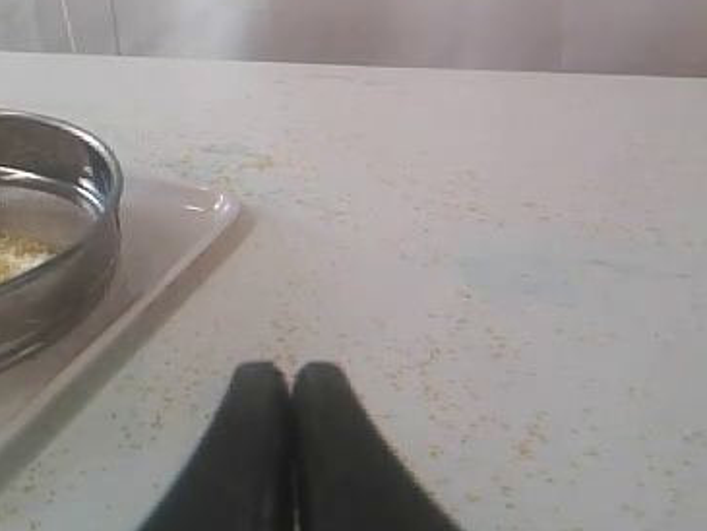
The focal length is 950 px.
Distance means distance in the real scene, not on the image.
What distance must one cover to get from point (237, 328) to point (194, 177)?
16.5 cm

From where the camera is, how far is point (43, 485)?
37.5cm

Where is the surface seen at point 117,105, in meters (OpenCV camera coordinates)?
(-0.177, -0.120, 0.699)

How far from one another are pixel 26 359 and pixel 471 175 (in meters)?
0.287

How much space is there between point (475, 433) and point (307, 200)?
0.214 metres

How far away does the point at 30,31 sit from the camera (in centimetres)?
88.0

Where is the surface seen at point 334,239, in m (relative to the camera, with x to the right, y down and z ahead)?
(-0.011, -0.014, 0.528)

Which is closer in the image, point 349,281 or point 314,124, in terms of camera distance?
point 349,281

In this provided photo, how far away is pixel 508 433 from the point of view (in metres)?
0.397

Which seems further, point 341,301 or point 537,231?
point 537,231

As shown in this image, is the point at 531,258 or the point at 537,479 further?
the point at 531,258

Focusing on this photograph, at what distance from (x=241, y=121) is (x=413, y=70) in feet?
0.512

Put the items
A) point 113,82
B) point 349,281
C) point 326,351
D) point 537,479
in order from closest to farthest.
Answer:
point 537,479, point 326,351, point 349,281, point 113,82

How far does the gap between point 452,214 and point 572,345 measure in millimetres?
130

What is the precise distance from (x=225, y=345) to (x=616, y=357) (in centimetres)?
17.5

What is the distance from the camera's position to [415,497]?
0.281ft

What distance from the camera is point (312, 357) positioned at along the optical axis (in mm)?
439

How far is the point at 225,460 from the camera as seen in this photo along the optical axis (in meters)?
0.093

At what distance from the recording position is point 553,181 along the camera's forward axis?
582 millimetres

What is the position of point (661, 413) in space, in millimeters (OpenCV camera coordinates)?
(123, 59, 407)

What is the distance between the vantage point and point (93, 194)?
52.4cm

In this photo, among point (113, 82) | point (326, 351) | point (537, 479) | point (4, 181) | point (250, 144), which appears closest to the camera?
point (537, 479)

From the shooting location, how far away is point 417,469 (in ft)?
1.249
